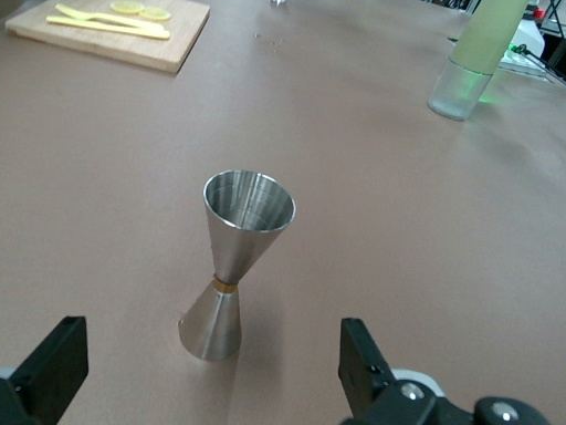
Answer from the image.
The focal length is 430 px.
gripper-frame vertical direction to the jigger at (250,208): Up.
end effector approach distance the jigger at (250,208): 76 millimeters.
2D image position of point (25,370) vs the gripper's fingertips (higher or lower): Lower.
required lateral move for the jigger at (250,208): Right.
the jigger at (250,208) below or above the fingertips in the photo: Above.
